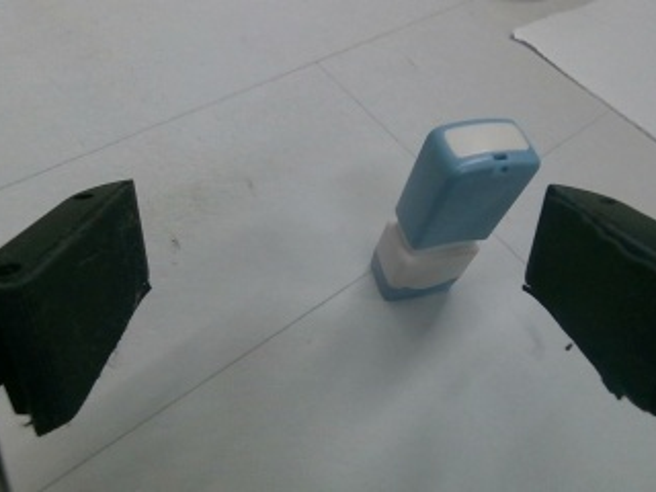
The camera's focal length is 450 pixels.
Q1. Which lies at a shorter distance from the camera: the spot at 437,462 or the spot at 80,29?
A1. The spot at 437,462

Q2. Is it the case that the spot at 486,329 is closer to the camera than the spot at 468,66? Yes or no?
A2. Yes

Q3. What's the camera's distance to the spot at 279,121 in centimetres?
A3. 17.0 cm

